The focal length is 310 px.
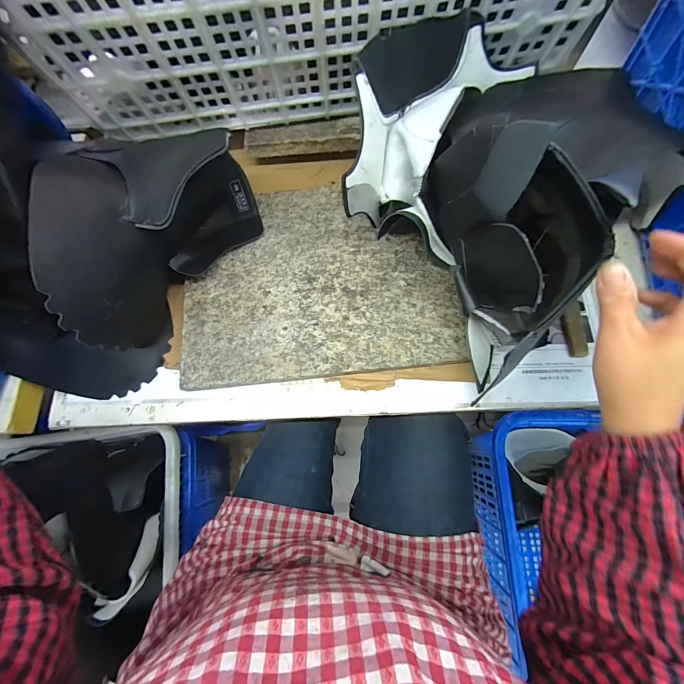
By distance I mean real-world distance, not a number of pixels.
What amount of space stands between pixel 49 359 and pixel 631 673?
661mm

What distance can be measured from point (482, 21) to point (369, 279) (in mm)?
327

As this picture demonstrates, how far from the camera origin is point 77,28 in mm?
339

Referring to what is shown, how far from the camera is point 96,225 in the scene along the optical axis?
0.32m

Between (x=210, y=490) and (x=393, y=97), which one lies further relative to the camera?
(x=210, y=490)

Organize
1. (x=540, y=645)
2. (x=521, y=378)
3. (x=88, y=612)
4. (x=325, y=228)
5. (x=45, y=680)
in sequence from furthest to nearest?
1. (x=88, y=612)
2. (x=325, y=228)
3. (x=521, y=378)
4. (x=540, y=645)
5. (x=45, y=680)

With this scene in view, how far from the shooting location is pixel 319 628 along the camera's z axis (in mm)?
217

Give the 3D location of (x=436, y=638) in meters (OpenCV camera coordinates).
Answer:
(0.066, 0.205, 0.213)

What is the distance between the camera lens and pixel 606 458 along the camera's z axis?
0.775 ft

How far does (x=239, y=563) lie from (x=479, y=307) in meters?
0.46

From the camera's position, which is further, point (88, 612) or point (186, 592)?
point (88, 612)

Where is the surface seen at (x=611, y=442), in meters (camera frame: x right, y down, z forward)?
(0.204, 0.076, 0.233)

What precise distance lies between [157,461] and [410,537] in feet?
1.84

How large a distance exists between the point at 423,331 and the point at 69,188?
1.368 ft

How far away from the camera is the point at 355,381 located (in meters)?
0.41

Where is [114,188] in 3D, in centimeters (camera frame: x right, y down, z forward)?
(-25.2, -17.0, 34.1)

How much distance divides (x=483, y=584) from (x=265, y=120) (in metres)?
0.74

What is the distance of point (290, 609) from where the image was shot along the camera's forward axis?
0.23 metres

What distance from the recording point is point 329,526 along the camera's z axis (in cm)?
46.5

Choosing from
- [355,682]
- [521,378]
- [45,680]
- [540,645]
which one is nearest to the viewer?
[355,682]

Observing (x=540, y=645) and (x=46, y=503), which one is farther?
(x=46, y=503)

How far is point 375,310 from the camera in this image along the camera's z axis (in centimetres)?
41.9

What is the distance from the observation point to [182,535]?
2.233 feet
